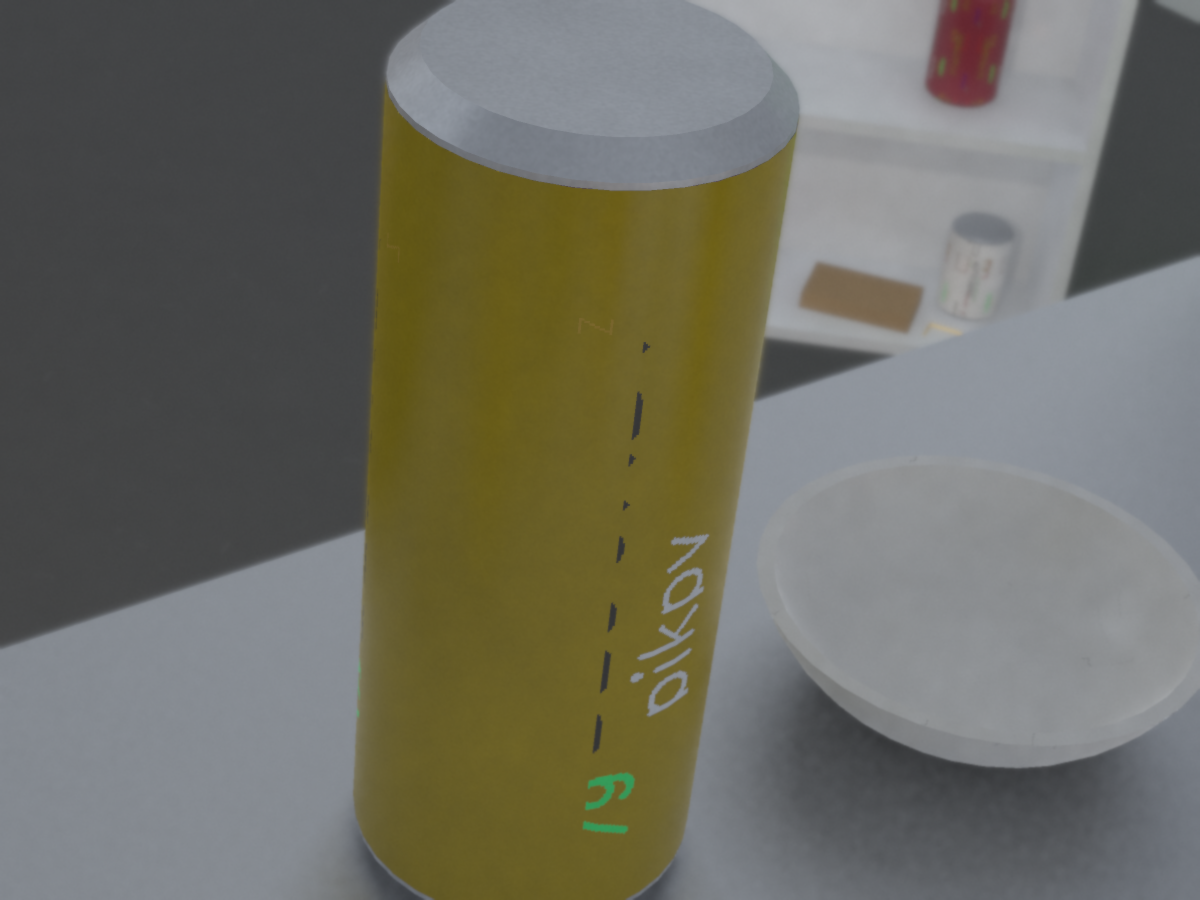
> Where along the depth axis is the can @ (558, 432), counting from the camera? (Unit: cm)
Approx. 29.0 centimeters
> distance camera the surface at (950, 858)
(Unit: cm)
Approx. 36.8 centimeters
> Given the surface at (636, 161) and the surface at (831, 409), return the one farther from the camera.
The surface at (831, 409)
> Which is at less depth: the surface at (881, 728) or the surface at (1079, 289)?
The surface at (881, 728)
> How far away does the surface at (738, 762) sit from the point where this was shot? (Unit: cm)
Approx. 38.1 centimeters
